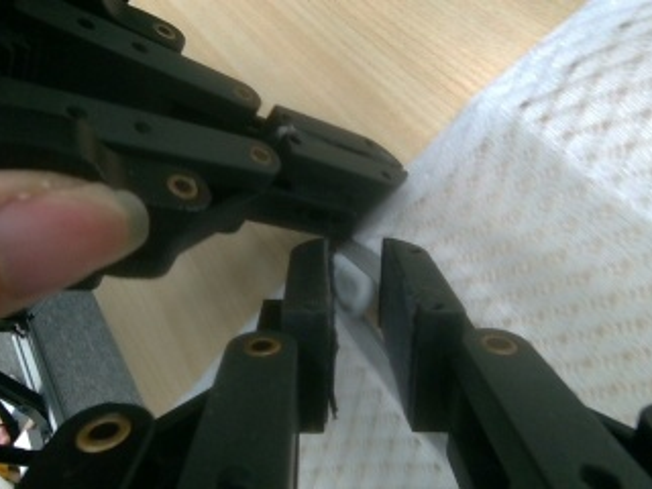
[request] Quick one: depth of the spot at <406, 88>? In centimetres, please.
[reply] 14.1
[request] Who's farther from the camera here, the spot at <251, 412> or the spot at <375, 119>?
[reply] spot at <375, 119>
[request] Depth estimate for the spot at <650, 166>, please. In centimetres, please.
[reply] 10.7
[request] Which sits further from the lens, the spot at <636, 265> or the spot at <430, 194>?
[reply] spot at <430, 194>
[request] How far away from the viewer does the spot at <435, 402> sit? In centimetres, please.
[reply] 9.1
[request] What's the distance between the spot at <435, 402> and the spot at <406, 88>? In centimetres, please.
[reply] 9.6
